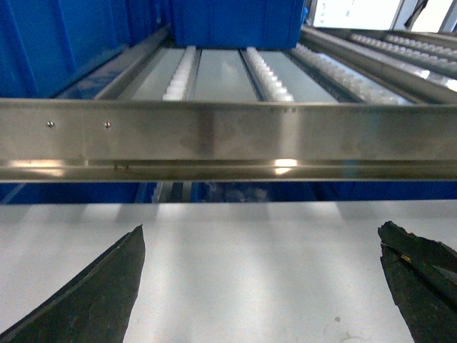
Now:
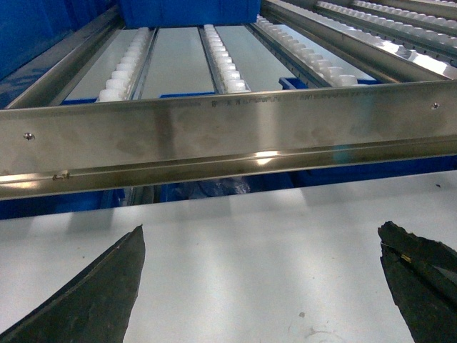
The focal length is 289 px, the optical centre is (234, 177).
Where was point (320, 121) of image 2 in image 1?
[366, 134]
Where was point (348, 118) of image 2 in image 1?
[392, 134]
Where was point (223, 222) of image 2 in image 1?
[261, 226]
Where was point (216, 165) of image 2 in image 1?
[263, 169]
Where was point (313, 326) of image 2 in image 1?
[349, 331]
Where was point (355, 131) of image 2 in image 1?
[398, 147]
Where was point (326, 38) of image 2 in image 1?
[364, 66]
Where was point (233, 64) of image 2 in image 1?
[279, 81]
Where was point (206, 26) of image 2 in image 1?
[248, 49]
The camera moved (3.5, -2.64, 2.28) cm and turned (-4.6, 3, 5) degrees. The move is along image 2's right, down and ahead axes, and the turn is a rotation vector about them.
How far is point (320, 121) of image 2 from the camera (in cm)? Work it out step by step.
In image 1: (366, 134)
Lens distortion: small
Corrected for the turn = (366, 134) rotated by (4.6, -3, -5) degrees = (345, 100)
Disparity in x = 345 - 320 = 25 px
Pixels from centre = 345 - 234 = 111 px
Depth = (focal length * move right - pixels from centre * move ahead) / disparity = (289 * 3.5 - 111 * 2.28) / 25 = (1011.5 - 253.08) / 25 = 758.42 / 25 = 30.3 cm
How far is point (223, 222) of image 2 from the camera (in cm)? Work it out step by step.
In image 1: (261, 226)
Lens distortion: small
Corrected for the turn = (261, 226) rotated by (4.6, -3, -5) degrees = (249, 200)
Disparity in x = 249 - 223 = 26 px
Pixels from centre = 249 - 234 = 15 px
Depth = (focal length * move right - pixels from centre * move ahead) / disparity = (289 * 3.5 - 15 * 2.28) / 26 = (1011.5 - 34.2) / 26 = 977.3 / 26 = 37.6 cm
